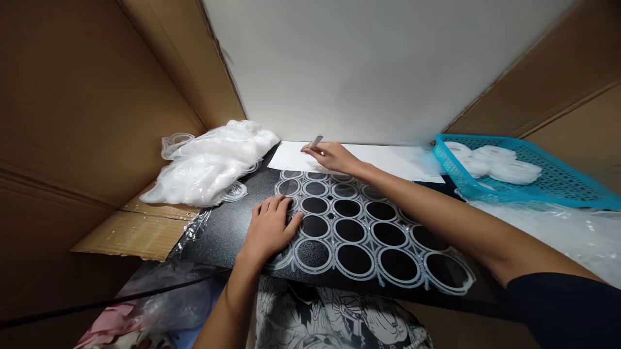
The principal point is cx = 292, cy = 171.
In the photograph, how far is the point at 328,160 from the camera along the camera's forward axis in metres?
0.33

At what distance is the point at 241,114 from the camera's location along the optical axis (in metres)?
0.49

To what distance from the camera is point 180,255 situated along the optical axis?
0.29 m

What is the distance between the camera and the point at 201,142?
1.218 feet

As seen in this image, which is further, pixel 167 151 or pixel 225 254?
pixel 167 151

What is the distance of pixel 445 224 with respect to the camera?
0.677 feet

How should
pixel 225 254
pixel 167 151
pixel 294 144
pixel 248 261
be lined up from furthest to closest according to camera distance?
pixel 294 144
pixel 167 151
pixel 225 254
pixel 248 261

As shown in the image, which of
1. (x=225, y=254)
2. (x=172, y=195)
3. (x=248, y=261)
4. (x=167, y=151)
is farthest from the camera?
(x=167, y=151)

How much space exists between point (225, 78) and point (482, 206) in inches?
27.85

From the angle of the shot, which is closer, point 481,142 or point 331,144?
point 331,144

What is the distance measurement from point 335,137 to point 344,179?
23.5 cm

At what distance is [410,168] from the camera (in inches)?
17.83

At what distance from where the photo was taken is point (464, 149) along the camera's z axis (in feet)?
1.39

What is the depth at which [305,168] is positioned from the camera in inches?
17.96

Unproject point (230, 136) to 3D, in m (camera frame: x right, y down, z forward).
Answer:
(-0.185, -0.139, 0.454)

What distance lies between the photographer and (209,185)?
0.36 metres

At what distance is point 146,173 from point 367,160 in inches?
25.52

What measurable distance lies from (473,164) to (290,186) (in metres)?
0.48

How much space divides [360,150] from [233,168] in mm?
443

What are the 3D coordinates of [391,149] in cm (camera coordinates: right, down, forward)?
(34.9, -10.3, 53.1)

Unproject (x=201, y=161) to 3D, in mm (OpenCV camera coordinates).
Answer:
(-228, -32, 381)

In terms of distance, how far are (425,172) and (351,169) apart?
0.942 feet

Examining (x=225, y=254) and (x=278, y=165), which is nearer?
(x=225, y=254)
